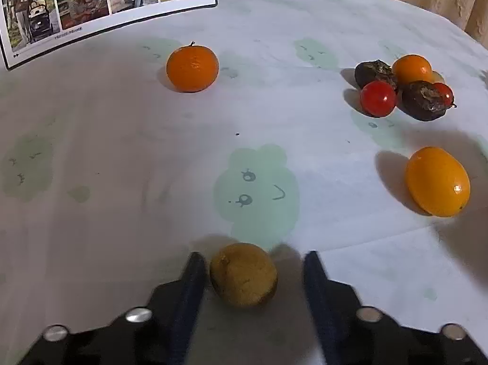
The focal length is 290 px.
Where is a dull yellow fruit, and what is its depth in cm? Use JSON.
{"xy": [242, 273], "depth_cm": 10.6}
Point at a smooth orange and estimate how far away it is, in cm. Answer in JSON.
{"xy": [192, 66], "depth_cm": 19.0}
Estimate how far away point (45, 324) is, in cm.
9.7
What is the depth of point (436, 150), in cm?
14.8
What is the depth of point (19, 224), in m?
0.127
